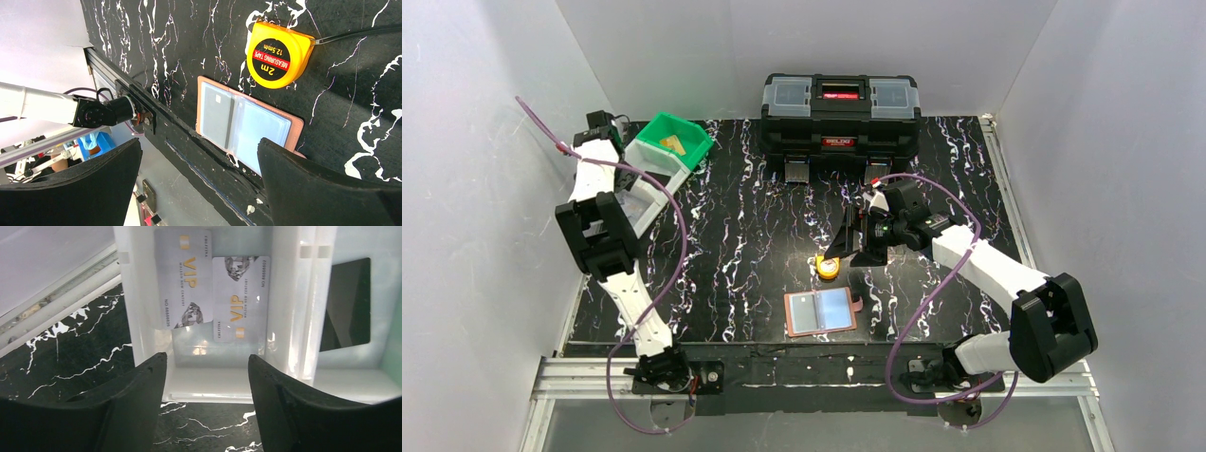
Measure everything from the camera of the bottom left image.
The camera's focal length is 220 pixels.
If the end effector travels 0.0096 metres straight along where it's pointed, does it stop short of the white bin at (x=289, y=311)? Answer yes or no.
Yes.

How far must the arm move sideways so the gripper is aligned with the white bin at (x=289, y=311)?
Right by 5.6 centimetres.

